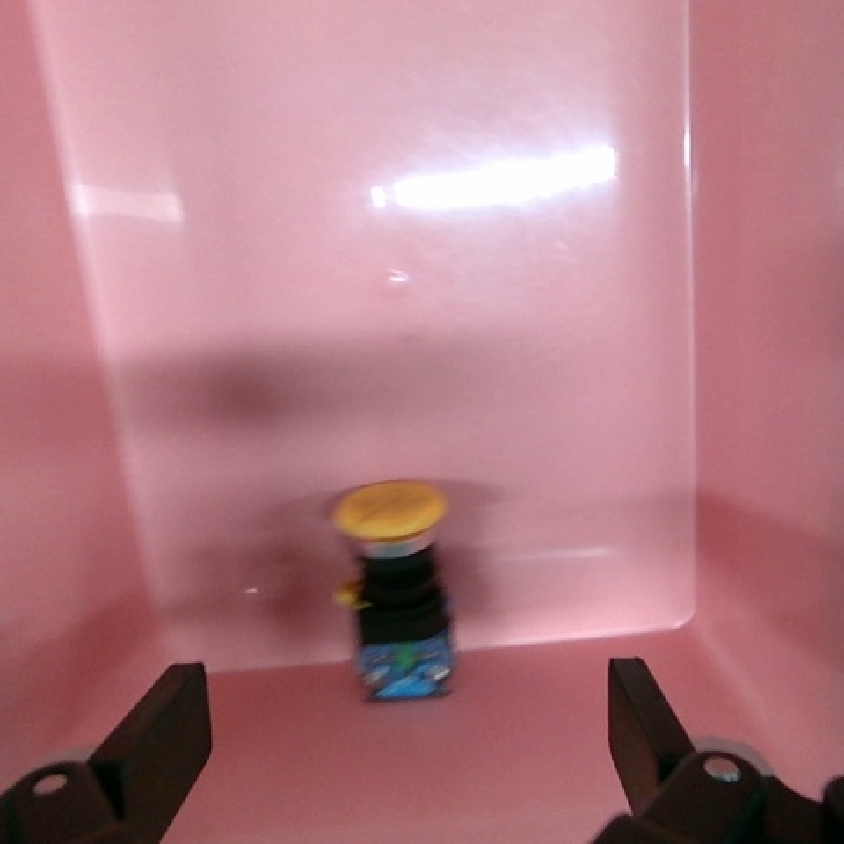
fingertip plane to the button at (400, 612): 7.9 centimetres
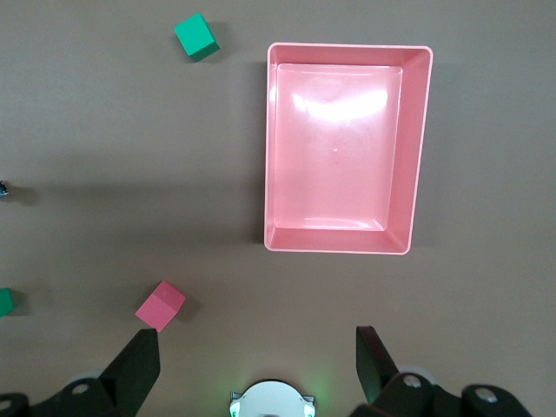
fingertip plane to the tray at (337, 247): 41.1 centimetres
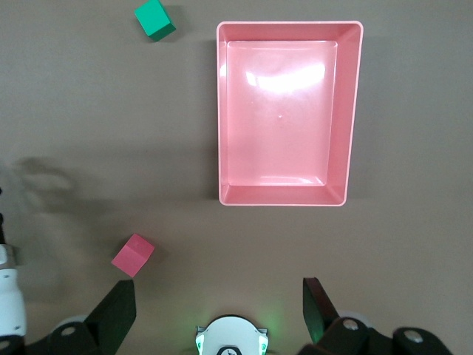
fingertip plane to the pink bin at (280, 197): 41.9 centimetres
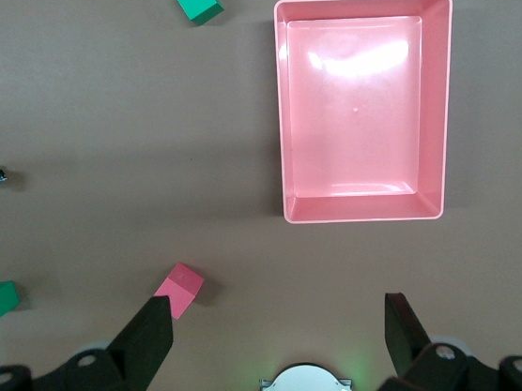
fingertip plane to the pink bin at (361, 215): 40.4 centimetres
